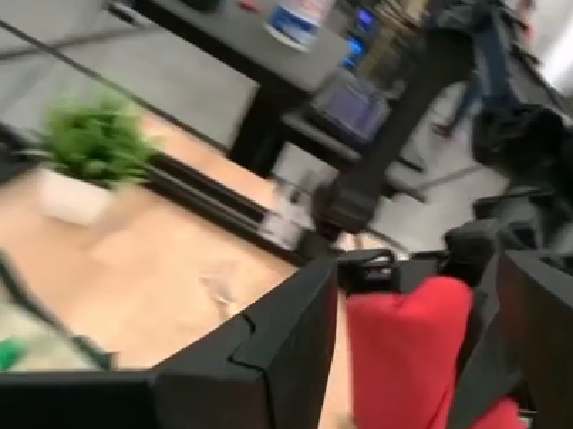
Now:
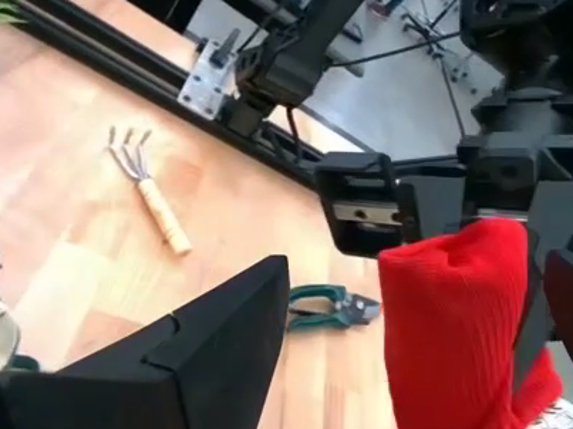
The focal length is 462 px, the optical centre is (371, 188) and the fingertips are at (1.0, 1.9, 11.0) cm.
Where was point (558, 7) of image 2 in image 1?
[533, 122]
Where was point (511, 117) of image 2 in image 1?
[496, 210]
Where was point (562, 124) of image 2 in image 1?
[537, 212]
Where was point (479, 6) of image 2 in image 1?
[484, 128]
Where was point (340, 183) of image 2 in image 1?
[360, 279]
